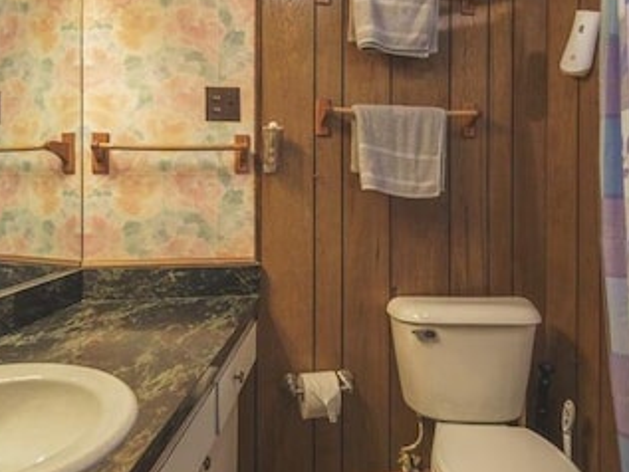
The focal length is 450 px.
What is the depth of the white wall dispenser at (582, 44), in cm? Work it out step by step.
Edges: (587, 9), (573, 77)
Actual span ≈ 22.6 cm
Span in the image = √((587 - 573)² + (77 - 9)²) = 69 px
Depth = focal length × actual span / span in the image = 450 × 22.6 / 69 = 147.4 cm
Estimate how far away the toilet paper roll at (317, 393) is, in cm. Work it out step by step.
Edges: (330, 370), (330, 422)
Actual span ≈ 16.9 cm
Span in the image = 422 - 370 = 52 px
Depth = focal length × actual span / span in the image = 450 × 16.9 / 52 = 146.2 cm
